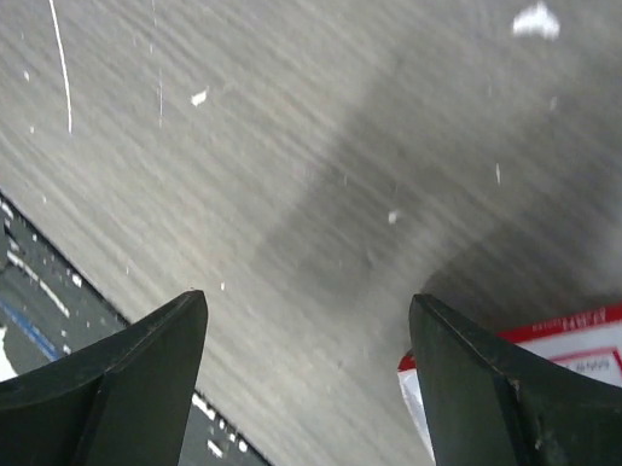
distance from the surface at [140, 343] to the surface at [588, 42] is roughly 12.2 cm
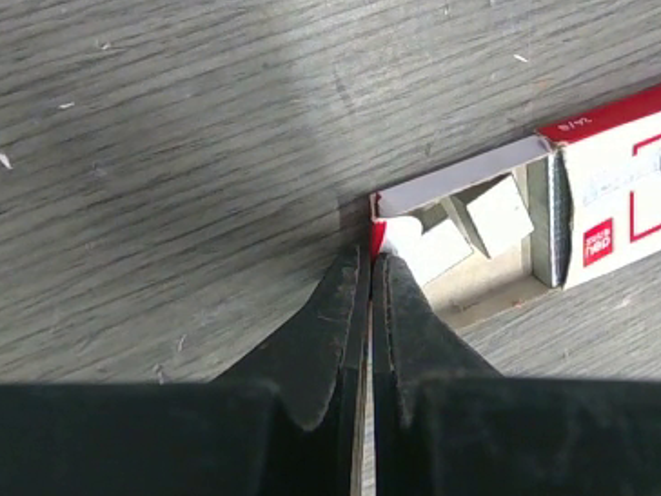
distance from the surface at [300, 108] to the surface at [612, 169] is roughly 7.1 cm
